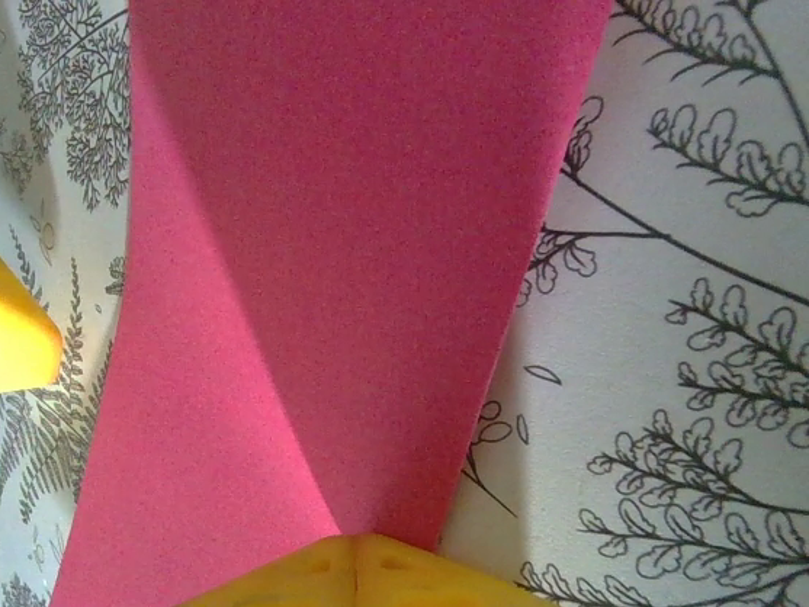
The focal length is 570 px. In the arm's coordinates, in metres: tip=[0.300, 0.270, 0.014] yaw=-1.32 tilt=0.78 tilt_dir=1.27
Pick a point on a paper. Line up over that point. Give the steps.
Paper: pixel (346, 160)
Going straight down, the gripper lands at: (362, 560)
Error right in the picture ≈ 0.001 m
Error up in the picture ≈ 0.065 m
Picture right, in the arm's axes = (cos(yaw), sin(yaw)) = (cos(-1.32), sin(-1.32)) = (0.248, -0.969)
Picture up, in the arm's axes = (-sin(yaw), cos(yaw)) = (0.969, 0.248)
Move = error right * picture right + error up * picture up = 0.001 * (0.248, -0.969) + 0.065 * (0.969, 0.248) = (0.063, 0.015) m
Goal = tip + move = (0.300, 0.270) + (0.063, 0.015) = (0.363, 0.285) m
Distance to move = sqrt(0.063^2 + 0.015^2) = 0.065 m
Lined up to begin with (within 0.02 m)? 0.065 >= 0.02, so no
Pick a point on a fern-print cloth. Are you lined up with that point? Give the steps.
Fern-print cloth: pixel (636, 485)
Going straight down, the gripper lands at: (362, 560)
Error right in the picture ≈ 0.042 m
Error up in the picture ≈ 0.020 m
Picture right, in the arm's axes = (cos(yaw), sin(yaw)) = (cos(-1.32), sin(-1.32)) = (0.248, -0.969)
Picture up, in the arm's axes = (-sin(yaw), cos(yaw)) = (0.969, 0.248)
Move = error right * picture right + error up * picture up = 0.042 * (0.248, -0.969) + 0.020 * (0.969, 0.248) = (0.030, -0.036) m
Goal = tip + move = (0.300, 0.270) + (0.030, -0.036) = (0.330, 0.234) m
Distance to move = sqrt(0.030^2 + (-0.036)^2) = 0.047 m
Lined up (within 0.02 m)? 0.047 >= 0.02, so no
